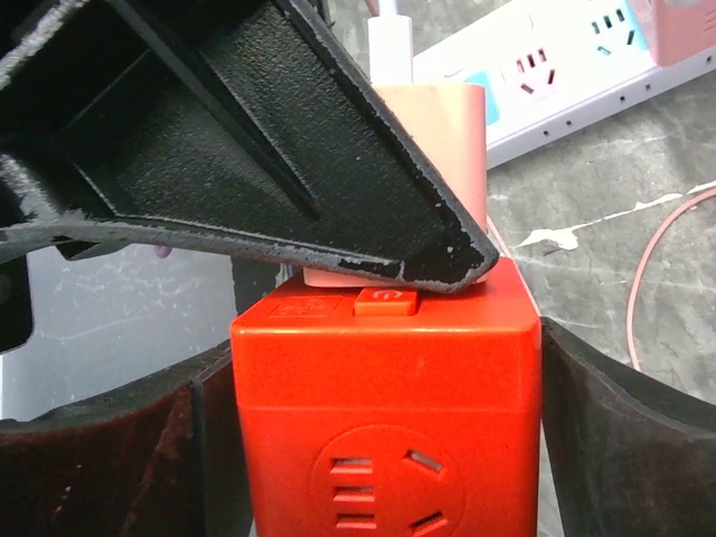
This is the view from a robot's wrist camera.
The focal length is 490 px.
[request] Which way, right or left, should the view swing so the shot moves off the pink charger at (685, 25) and onto the red cube adapter?
[reply] Left
[request] A lid slides in horizontally and hides the pink charger only after hiding the red cube adapter. From which side of the image does it enter: left or right?
[reply] Left
[request] Fill the blank with right or left so the sentence is incorrect for the camera view: 'The gripper is not to the ___ of the white power strip.'
[reply] Left
[request] Discarding the one that sits lower in the picture, which of the white power strip or the red cube adapter is kept?
[reply] The white power strip
[request] Suppose the image is mirrored so that its left and right trade places. Is the white power strip then on the left or right side?
[reply] Left
